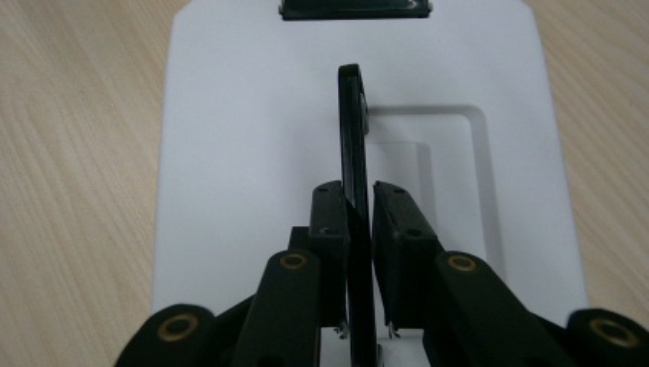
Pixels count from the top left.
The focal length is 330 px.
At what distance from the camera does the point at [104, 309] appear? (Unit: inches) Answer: Approximately 6.0in.
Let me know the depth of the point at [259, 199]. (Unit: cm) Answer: Approximately 12.4cm.
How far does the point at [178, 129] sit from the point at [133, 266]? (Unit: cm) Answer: Approximately 7.0cm.
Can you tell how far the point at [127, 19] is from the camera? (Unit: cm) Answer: Approximately 18.2cm.
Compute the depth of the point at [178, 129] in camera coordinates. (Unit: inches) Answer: Approximately 5.5in.
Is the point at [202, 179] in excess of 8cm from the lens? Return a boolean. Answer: True
